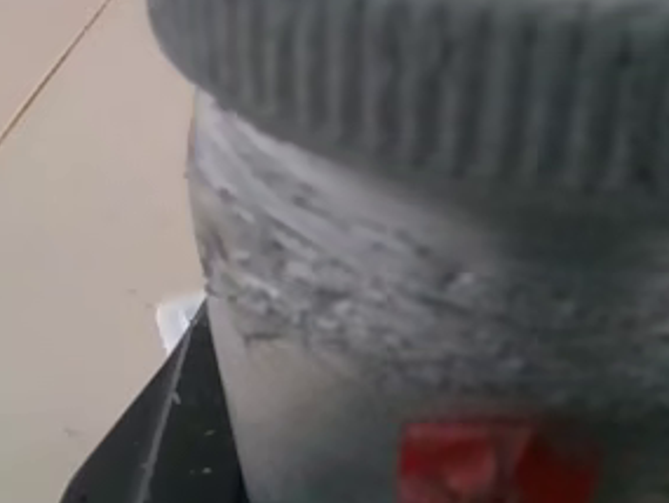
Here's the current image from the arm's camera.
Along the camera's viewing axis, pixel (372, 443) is 5.5 cm out.
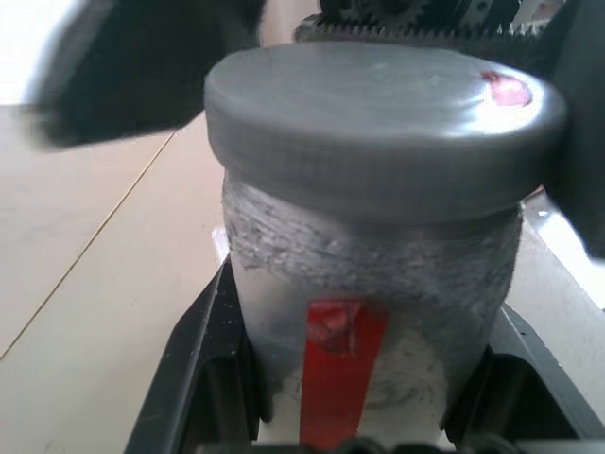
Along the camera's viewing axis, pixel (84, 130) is 6.8 cm out.
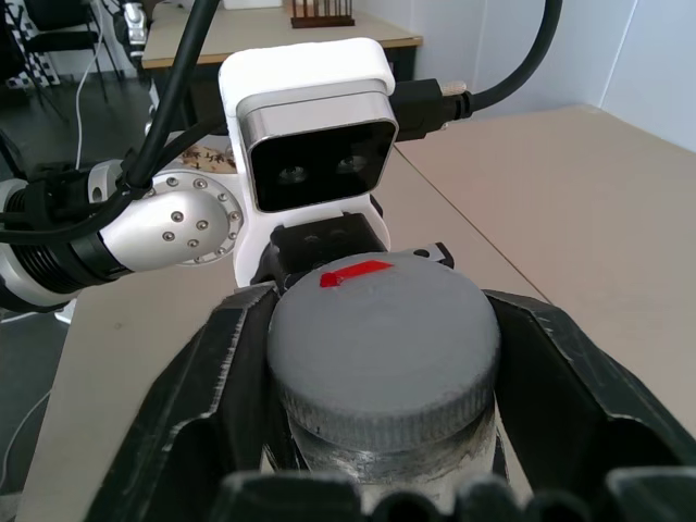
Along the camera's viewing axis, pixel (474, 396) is 7.4 cm out.
